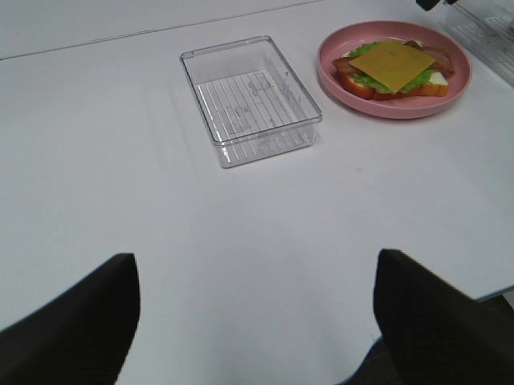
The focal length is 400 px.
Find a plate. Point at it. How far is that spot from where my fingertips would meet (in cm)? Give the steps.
Where the fingertips would meet: pixel (255, 278), depth ≈ 12.1 cm
Plate: pixel (354, 35), depth ≈ 62.2 cm
Ahead = object depth - fingertip depth = 62.2 - 12.1 = 50.1 cm
Right of the fingertips ≈ 15.4 cm
Down from the fingertips ≈ -24.9 cm
Distance = √(ahead² + right² + down²) = √(50.1² + 15.4² + (-24.9)²) = 58.0 cm
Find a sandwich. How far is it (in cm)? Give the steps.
Pixel: (386, 70)
Edges: (337, 73), (451, 65)
Size in the image = √((451 - 337)² + (73 - 65)²) = 114 px
Real size ≈ 15.7 cm
Distance from the camera = focal length · real size / size in the image = 400 · 15.7 / 114 = 55.1 cm
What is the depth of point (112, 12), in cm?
71.7
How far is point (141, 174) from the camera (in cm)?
46.8
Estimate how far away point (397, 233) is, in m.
0.410
